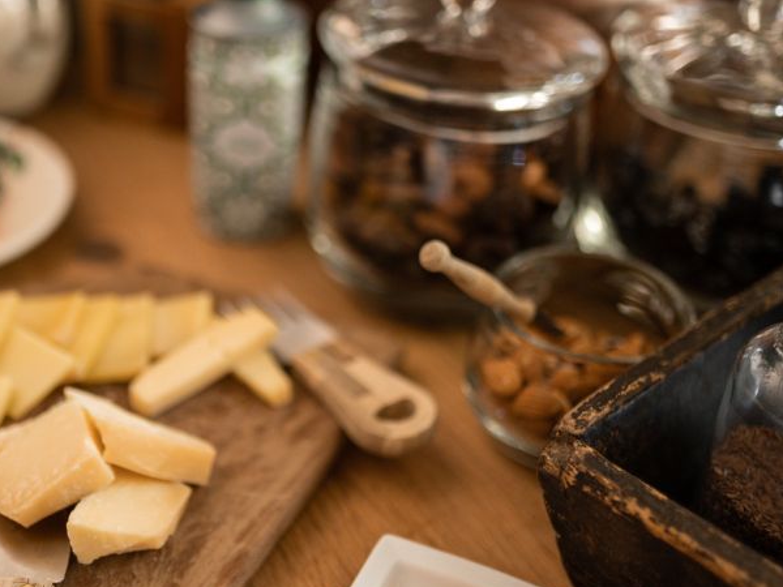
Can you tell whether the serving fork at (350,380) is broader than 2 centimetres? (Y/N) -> Y
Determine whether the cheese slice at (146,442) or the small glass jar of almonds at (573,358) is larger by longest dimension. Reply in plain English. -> In real life, the small glass jar of almonds.
